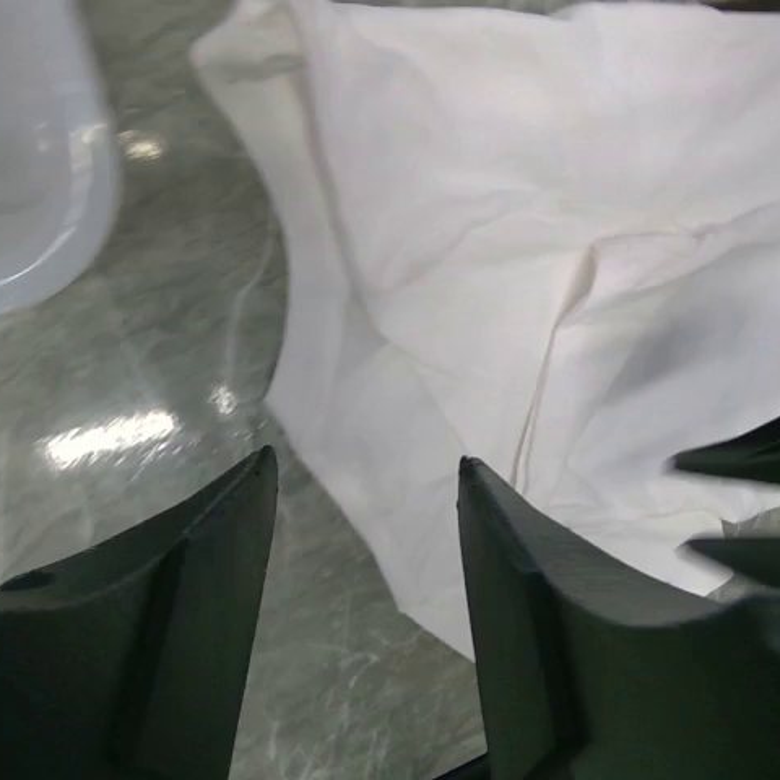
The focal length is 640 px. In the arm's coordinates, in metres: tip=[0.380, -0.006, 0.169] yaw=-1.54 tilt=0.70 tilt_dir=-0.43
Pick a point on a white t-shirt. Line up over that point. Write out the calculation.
White t-shirt: pixel (554, 246)
Spot straight below the gripper: (258, 345)
Offset right in the picture ≈ 0.157 m
Offset up in the picture ≈ 0.044 m
Picture right, in the arm's axes = (cos(yaw), sin(yaw)) = (cos(-1.54), sin(-1.54)) = (0.031, -1.000)
Picture up, in the arm's axes = (-sin(yaw), cos(yaw)) = (1.000, 0.031)
Move = offset right × picture right + offset up × picture up = 0.157 × (0.031, -1.000) + 0.044 × (1.000, 0.031) = (0.049, -0.156) m
Goal = tip + move = (0.380, -0.006) + (0.049, -0.156) = (0.429, -0.162) m
Distance to move = √(0.049² + (-0.156)²) = 0.164 m
Lined up already (within 0.02 m)? 0.164 ≥ 0.02, so no
